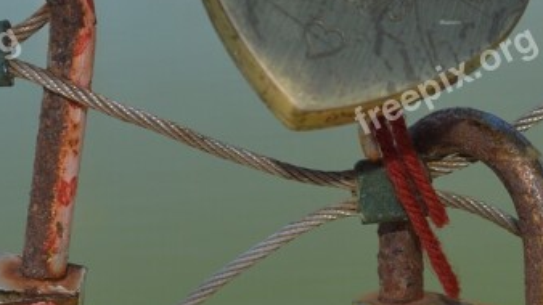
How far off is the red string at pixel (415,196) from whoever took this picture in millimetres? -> Roughly 413 mm.
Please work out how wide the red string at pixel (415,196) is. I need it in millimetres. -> Roughly 6 mm.
